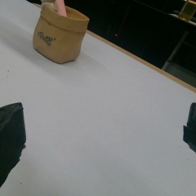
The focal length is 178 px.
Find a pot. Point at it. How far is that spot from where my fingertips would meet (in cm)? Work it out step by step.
Where the fingertips would meet: at (104, 108), depth ≈ 11.2 cm
Pot: at (59, 34), depth ≈ 27.1 cm
Forward = object depth - fingertip depth = 27.1 - 11.2 = 15.9 cm
Right of the fingertips ≈ -5.6 cm
Down from the fingertips ≈ -10.3 cm
Straight-line distance = √(forward² + right² + down²) = √(15.9² + (-5.6)² + (-10.3)²) = 19.8 cm
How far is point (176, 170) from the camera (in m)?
0.188
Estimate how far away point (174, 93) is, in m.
0.350
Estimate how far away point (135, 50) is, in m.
1.703
